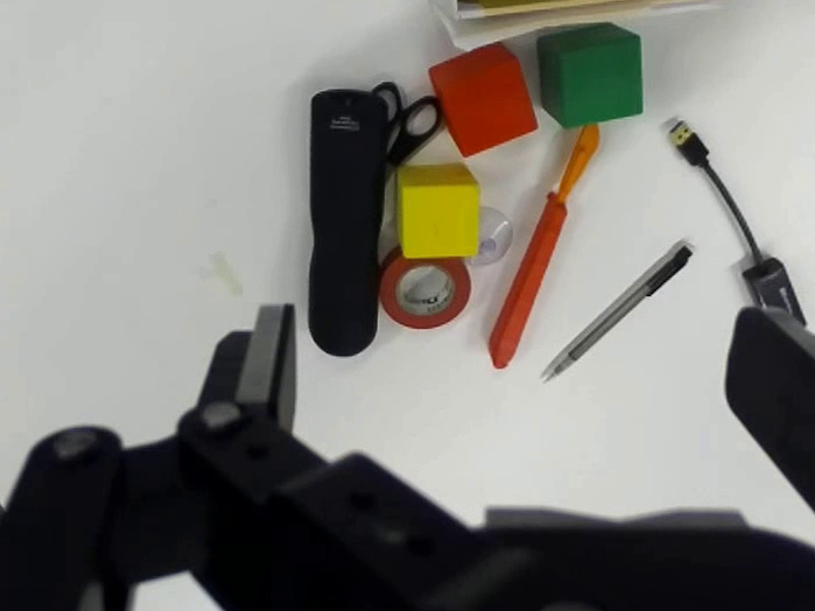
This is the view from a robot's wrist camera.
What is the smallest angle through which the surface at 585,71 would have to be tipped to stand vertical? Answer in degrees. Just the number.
87

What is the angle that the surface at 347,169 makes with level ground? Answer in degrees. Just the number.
8

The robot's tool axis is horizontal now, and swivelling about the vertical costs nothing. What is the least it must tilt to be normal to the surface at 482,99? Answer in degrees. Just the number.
89

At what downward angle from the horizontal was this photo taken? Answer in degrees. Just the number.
60

